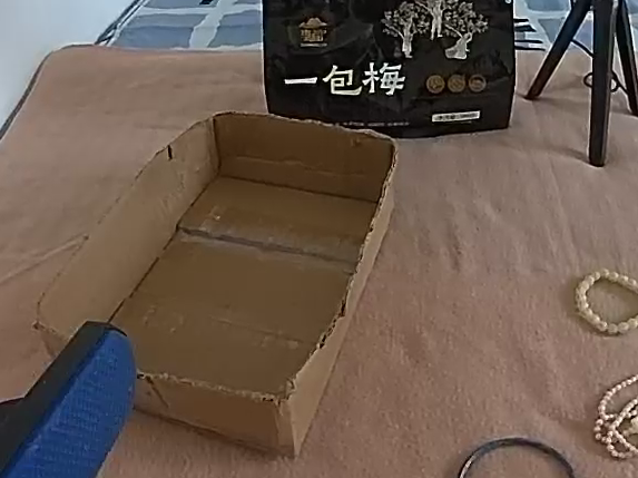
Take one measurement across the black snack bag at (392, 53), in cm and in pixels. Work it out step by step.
True span ≈ 23.5 cm
Opposite edges: (264, 55), (515, 53)
Span in the image = √((515 - 264)² + (55 - 53)²) = 251 px
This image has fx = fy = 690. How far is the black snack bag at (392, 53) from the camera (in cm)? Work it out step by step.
Depth = focal length · true span / span in the image = 690 · 23.5 / 251 = 64.6 cm
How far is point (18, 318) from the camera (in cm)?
42.2
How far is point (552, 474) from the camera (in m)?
0.351
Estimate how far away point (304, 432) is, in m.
0.363
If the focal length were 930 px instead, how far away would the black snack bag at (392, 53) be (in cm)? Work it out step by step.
Depth = focal length · true span / span in the image = 930 · 23.5 / 251 = 87.1 cm
